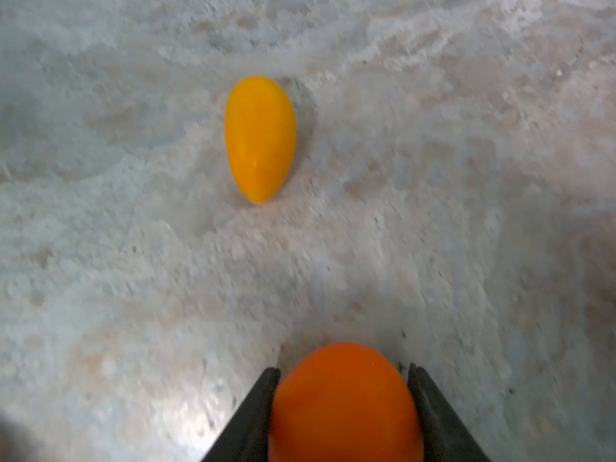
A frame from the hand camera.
Please report the distance between the lens and pixel (355, 415). -> roughly 2.9 inches
Depth of pixel (548, 355) minus depth of pixel (440, 447)? -> roughly 1.4 inches
In this picture, how far from the camera is pixel (336, 16)? -> roughly 4.6 inches
From where this photo was taken, how far away is pixel (299, 319)? -> roughly 4.0 inches
